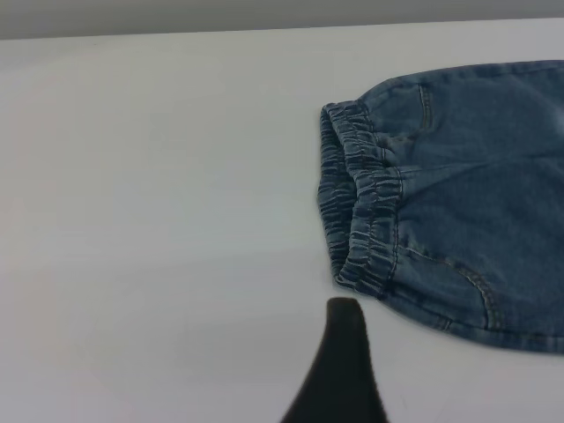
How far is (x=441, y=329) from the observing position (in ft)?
1.501

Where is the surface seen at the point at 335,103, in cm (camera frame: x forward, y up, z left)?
(63.0, 13.3, -5.5)

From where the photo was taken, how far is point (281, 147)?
0.594 meters

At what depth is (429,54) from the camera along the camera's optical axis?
69.1 centimetres

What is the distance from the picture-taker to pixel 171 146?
0.593 m

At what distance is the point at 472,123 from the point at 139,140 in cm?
37.1

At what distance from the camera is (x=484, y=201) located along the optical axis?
0.540 metres

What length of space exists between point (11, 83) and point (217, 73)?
9.65 inches

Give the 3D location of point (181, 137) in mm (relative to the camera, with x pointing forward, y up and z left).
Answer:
(601, 89, 119)

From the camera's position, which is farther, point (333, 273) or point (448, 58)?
point (448, 58)

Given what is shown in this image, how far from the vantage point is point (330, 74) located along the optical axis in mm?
668

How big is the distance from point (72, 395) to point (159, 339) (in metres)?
0.077

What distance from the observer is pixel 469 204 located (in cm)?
53.5

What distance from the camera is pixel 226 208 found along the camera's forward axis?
0.543 metres

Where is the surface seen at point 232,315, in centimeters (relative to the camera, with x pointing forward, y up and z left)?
(47.4, -8.6, 4.9)

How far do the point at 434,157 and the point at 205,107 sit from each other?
266 millimetres

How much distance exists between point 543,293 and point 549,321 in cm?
2.6

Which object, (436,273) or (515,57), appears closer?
(436,273)

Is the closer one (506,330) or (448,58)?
(506,330)

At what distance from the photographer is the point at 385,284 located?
472 mm

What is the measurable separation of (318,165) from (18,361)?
33.6 cm
